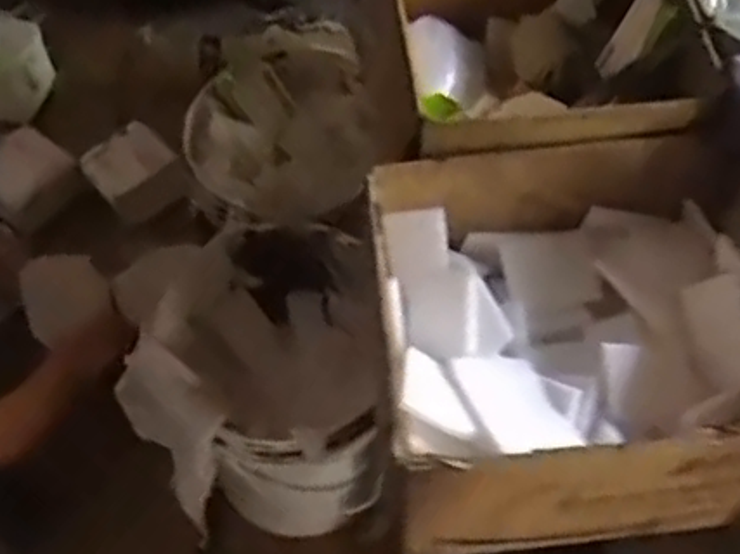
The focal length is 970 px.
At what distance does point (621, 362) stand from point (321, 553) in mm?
648

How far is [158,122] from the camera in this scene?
1.884m

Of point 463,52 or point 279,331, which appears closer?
point 463,52

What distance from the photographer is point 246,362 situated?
4.312 feet

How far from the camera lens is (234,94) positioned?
1424mm

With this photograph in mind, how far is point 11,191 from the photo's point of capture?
1.745 metres

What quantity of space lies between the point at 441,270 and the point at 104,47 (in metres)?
1.136

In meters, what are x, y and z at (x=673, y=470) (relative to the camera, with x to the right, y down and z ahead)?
(0.250, 0.159, 0.801)

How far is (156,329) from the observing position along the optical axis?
1.244m

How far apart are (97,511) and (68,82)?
0.833 metres

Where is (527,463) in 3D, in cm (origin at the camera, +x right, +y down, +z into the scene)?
(12.6, 14.9, 78.2)

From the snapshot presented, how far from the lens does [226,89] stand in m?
1.422

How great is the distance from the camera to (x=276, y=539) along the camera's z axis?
4.561 feet

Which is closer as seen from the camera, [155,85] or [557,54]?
[557,54]

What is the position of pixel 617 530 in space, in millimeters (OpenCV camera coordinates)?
(242, 247, 953)

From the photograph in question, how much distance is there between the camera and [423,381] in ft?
2.885

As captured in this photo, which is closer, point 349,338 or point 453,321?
point 453,321

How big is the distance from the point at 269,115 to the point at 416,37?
0.353m

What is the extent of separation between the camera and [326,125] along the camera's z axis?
56.72 inches

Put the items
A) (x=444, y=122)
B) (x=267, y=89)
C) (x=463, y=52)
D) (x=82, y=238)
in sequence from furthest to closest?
1. (x=82, y=238)
2. (x=267, y=89)
3. (x=463, y=52)
4. (x=444, y=122)

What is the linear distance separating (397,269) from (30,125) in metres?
1.079

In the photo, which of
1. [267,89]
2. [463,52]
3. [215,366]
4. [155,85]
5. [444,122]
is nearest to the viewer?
[444,122]

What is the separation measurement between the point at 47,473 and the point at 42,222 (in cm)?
43.0
